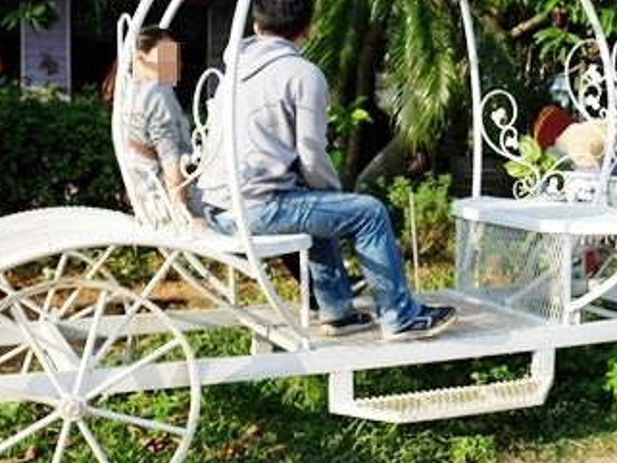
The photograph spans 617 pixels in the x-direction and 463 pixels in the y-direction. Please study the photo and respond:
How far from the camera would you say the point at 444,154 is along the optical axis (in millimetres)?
11657

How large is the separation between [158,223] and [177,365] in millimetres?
672

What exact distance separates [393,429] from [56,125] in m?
4.47

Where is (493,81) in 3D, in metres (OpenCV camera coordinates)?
(1.54, -1.25, 9.44)

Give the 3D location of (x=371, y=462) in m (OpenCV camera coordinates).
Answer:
(0.28, 1.00, 5.01)

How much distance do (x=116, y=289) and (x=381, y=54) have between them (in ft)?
19.7

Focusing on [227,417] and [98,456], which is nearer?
[98,456]

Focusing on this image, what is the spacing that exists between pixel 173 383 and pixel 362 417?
85 cm

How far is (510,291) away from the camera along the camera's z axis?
19.2 feet

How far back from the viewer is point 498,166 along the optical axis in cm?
1104

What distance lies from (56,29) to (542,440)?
822 centimetres

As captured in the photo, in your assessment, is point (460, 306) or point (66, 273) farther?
point (66, 273)

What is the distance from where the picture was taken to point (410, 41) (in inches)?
344

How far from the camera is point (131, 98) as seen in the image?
201 inches

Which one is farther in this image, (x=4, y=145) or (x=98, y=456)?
(x=4, y=145)

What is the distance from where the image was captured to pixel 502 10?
32.8 ft

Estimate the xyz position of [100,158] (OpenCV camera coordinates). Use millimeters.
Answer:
(-1562, -555, 8784)

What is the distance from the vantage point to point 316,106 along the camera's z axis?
4.72m

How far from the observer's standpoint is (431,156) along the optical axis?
1072 cm

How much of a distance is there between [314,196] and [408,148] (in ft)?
18.6

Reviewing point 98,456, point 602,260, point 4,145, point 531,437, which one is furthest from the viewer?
point 4,145

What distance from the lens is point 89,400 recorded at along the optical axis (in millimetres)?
4435

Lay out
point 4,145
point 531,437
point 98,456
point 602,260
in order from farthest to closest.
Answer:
point 4,145 → point 602,260 → point 531,437 → point 98,456
